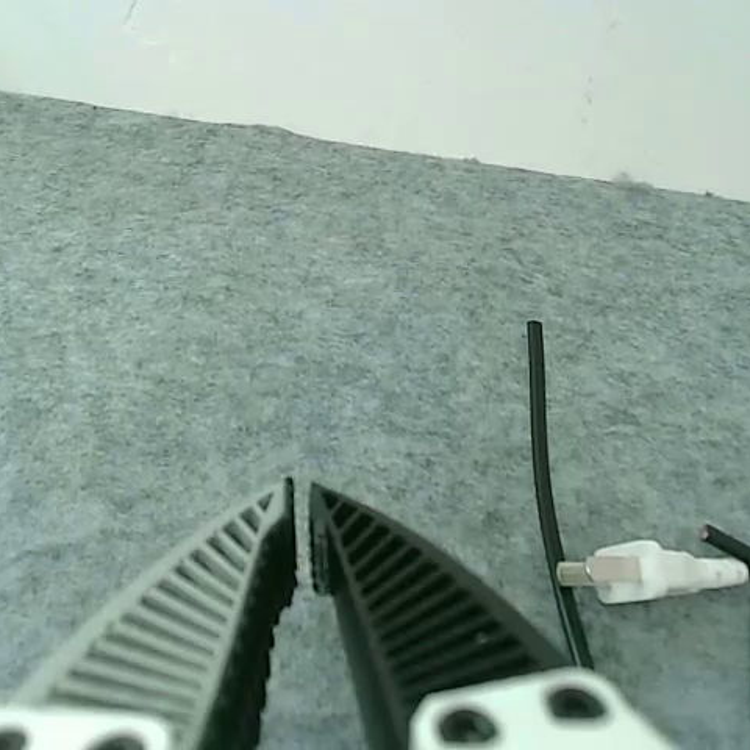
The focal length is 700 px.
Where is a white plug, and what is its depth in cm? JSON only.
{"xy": [635, 571], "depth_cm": 18.1}
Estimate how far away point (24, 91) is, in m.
0.380
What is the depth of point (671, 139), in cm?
35.6
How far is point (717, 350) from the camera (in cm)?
28.0
